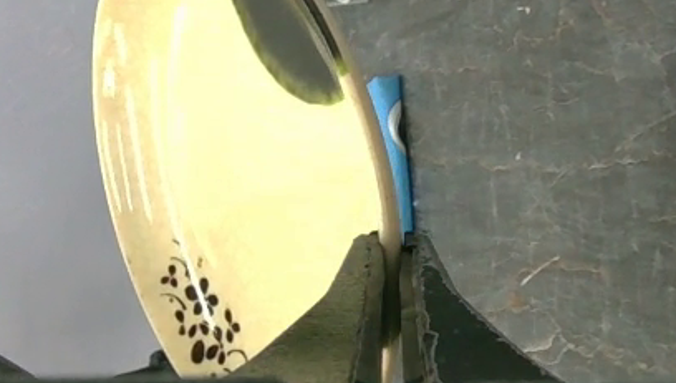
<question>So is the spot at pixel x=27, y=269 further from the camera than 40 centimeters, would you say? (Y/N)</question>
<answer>Y</answer>
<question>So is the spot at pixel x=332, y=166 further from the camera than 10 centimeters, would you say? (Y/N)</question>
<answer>Y</answer>
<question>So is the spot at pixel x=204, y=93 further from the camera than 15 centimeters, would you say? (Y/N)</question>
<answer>Y</answer>
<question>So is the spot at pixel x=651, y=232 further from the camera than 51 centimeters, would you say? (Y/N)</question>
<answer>N</answer>
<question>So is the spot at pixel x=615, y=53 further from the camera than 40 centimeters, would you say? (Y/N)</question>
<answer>N</answer>
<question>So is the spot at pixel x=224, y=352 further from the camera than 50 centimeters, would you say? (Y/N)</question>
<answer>N</answer>
